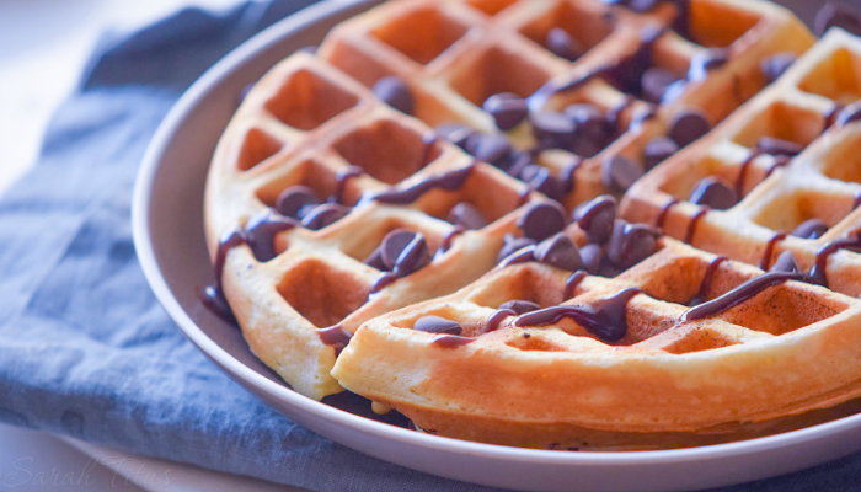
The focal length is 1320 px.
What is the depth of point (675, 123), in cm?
30.6
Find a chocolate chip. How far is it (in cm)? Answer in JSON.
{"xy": [630, 244], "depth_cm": 27.4}
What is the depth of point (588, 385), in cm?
23.6
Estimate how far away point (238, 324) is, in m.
0.286
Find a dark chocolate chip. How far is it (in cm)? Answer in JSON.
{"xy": [543, 220], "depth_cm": 28.2}
